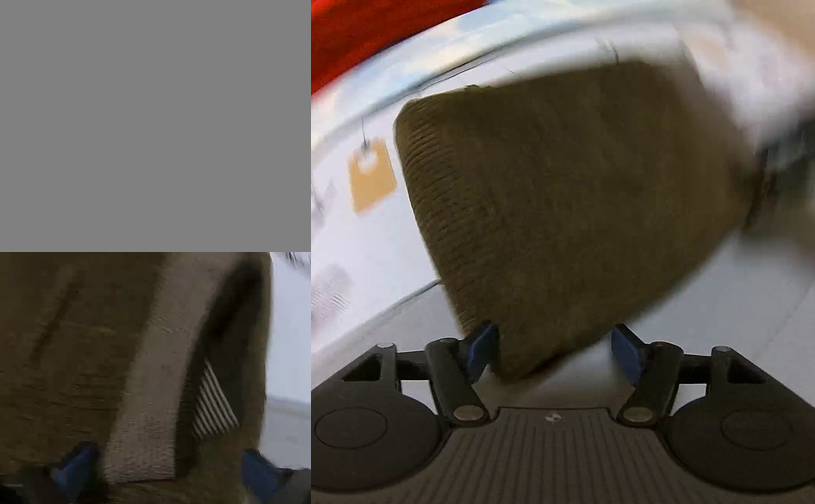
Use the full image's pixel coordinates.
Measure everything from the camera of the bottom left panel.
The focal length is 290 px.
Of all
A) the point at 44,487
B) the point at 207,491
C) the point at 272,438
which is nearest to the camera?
the point at 44,487

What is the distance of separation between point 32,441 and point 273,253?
287 mm

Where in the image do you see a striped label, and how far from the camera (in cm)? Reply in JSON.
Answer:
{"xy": [212, 402], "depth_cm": 15.3}

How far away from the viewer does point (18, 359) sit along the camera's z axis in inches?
7.24

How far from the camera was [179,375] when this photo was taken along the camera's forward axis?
0.494ft

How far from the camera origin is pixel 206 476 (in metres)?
0.141

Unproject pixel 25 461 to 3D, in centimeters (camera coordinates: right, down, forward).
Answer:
(-7.6, 4.7, 15.4)

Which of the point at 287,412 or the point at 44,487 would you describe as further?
the point at 287,412

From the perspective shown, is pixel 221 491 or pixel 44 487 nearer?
pixel 44 487

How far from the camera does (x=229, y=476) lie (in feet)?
0.465

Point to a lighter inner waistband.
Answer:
(165, 354)

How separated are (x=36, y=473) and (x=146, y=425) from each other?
0.067m

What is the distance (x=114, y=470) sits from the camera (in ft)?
0.454

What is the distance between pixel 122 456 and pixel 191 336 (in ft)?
0.240

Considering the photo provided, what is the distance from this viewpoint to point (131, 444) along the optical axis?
0.466 ft

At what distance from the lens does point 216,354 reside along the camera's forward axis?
0.162 metres

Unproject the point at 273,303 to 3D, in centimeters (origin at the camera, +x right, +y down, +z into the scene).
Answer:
(10.6, -6.9, 24.5)

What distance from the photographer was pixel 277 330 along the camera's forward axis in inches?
9.12

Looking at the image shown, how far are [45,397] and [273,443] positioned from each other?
0.153 meters

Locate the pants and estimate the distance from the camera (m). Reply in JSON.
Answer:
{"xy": [35, 335], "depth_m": 0.190}
